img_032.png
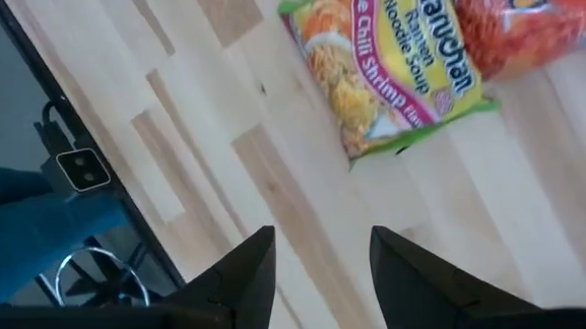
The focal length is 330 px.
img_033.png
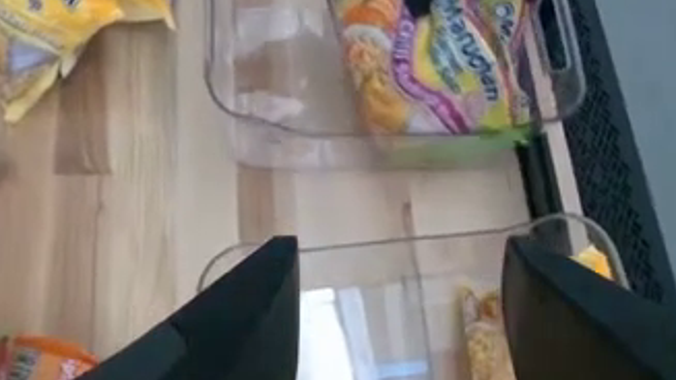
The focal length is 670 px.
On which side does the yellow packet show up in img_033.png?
left

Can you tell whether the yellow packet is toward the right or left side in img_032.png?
right

